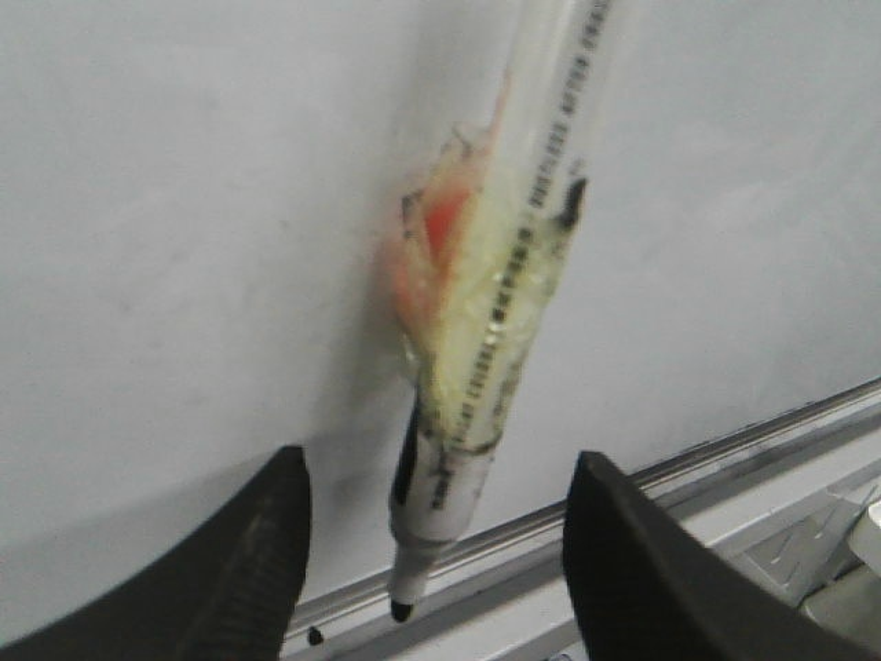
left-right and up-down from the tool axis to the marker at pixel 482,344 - 0.6 cm right; 3.1 cm up
